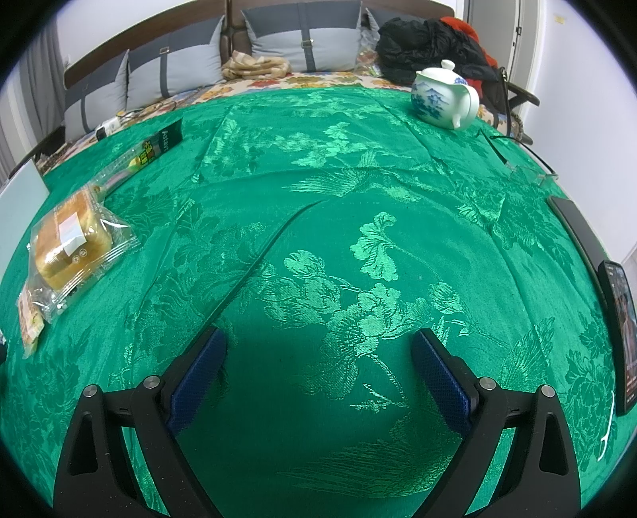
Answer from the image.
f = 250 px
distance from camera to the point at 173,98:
0.795 m.
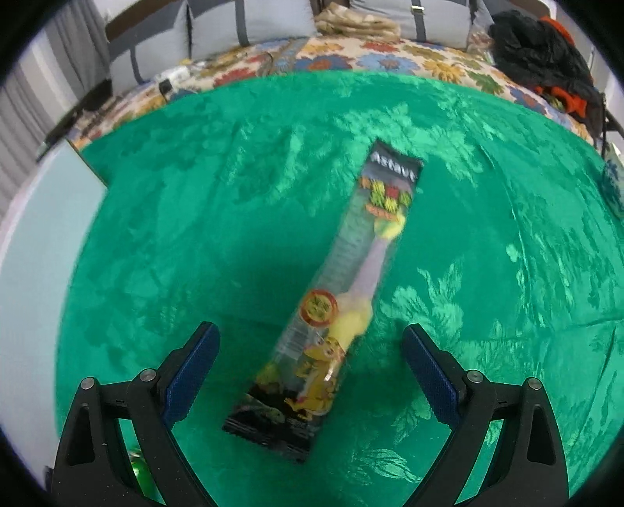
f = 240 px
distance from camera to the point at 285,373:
0.106 m.
